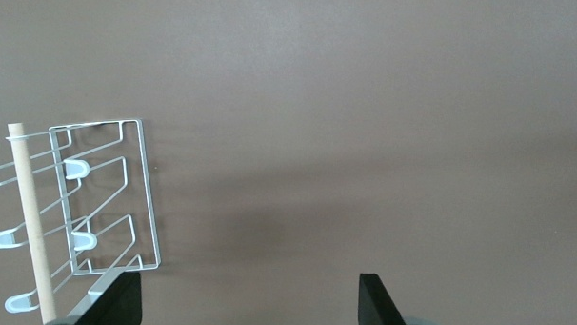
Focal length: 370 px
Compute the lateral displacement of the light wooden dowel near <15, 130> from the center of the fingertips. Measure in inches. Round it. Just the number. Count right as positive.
-10
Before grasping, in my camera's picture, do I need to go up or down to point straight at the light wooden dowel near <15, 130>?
up
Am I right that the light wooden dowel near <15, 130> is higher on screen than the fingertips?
yes
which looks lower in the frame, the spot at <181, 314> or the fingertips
the spot at <181, 314>
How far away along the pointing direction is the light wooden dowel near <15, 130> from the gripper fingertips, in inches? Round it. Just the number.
8
